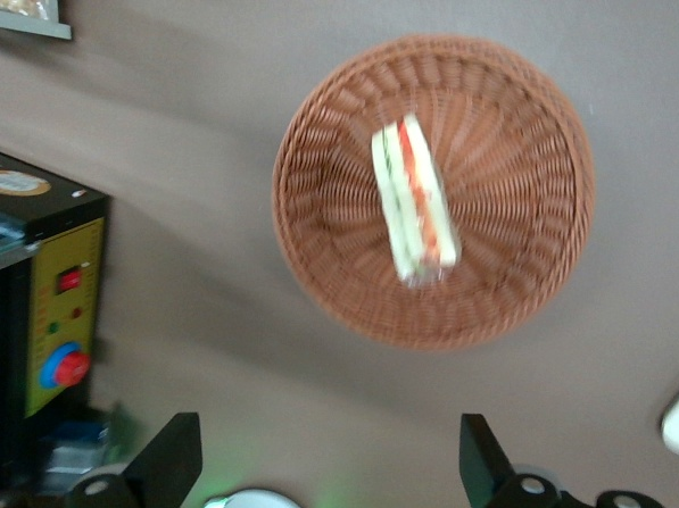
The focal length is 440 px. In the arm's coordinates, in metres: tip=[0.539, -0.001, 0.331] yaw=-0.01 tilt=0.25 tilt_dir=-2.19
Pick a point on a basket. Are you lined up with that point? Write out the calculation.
Basket: pixel (506, 136)
Going straight down, the gripper lands at: (397, 215)
Offset right in the picture ≈ 0.103 m
Offset up in the picture ≈ 0.081 m
Picture right, in the arm's axes = (cos(yaw), sin(yaw)) = (cos(-0.01), sin(-0.01)) = (1.000, -0.010)
Picture up, in the arm's axes = (-sin(yaw), cos(yaw)) = (0.010, 1.000)
Move = offset right × picture right + offset up × picture up = 0.103 × (1.000, -0.010) + 0.081 × (0.010, 1.000) = (0.104, 0.080) m
New position = tip + move = (0.539, -0.001) + (0.104, 0.080) = (0.643, 0.079) m
Distance to move = √(0.104² + 0.080²) = 0.131 m
Lined up (within 0.02 m)? 0.131 ≥ 0.02, so no
